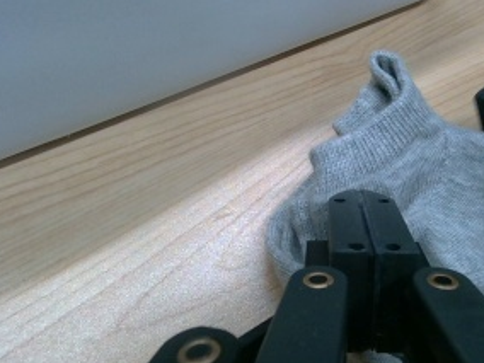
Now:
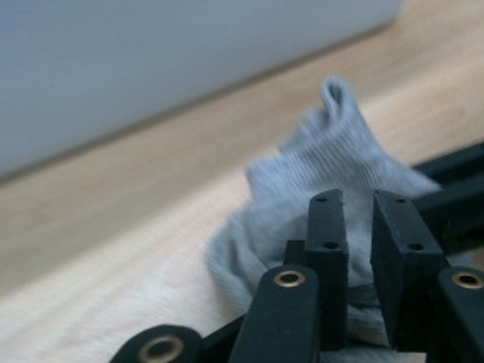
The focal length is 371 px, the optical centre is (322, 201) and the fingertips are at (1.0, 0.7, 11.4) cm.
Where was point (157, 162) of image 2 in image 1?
[199, 134]
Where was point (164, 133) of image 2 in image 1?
[203, 103]
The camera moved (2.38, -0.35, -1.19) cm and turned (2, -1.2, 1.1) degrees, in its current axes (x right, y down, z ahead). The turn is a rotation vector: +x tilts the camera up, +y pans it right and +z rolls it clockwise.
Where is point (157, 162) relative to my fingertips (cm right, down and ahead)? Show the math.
Same point in image 1: (199, 134)
Lens distortion: small
Corrected for the turn = (199, 134) rotated by (-2, 1.2, -1.1) degrees = (207, 150)
Parallax in x = 207 − 157 = 50 px
Pixels from centre = 207 − 322 = -115 px
Depth = (focal length × move right − pixels from centre × move ahead) ÷ parallax = (371 × 2.38 − (-115) × (-1.19)) ÷ 50 = (882.98 − 136.85) ÷ 50 = 746.13 ÷ 50 = 14.9 cm
Right of the camera = (x − centre x) × depth ÷ focal length = (157 − 322) × 14.9 ÷ 371 = -6.6 cm
Down from the camera = (y − centre y) × depth ÷ focal length = (162 − 201) × 14.9 ÷ 371 = -1.6 cm
From the fingertips = (right, down, depth) − fingertips = (-6.6, -1.6, 14.9) − (1.0, 0.7, 11.4) = (-7.6, -2.3, 3.5) cm
Would the fingertips close on that exact spot? no
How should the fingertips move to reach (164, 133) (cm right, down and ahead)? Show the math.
Same point in image 1: (203, 103)
Lens distortion: small
Corrected for the turn = (203, 103) rotated by (-2, 1.2, -1.1) degrees = (211, 120)
Parallax in x = 211 − 164 = 47 px
Pixels from centre = 211 − 322 = -111 px
Depth = (focal length × move right − pixels from centre × move ahead) ÷ parallax = (371 × 2.38 − (-111) × (-1.19)) ÷ 47 = (882.98 − 132.09) ÷ 47 = 750.89 ÷ 47 = 16.0 cm
Right of the camera = (x − centre x) × depth ÷ focal length = (164 − 322) × 16.0 ÷ 371 = -6.8 cm
Down from the camera = (y − centre y) × depth ÷ focal length = (133 − 201) × 16.0 ÷ 371 = -2.9 cm
From the fingertips = (right, down, depth) − fingertips = (-6.8, -2.9, 16.0) − (1.0, 0.7, 11.4) = (-7.8, -3.6, 4.6) cm
Would the fingertips close on that exact spot? no
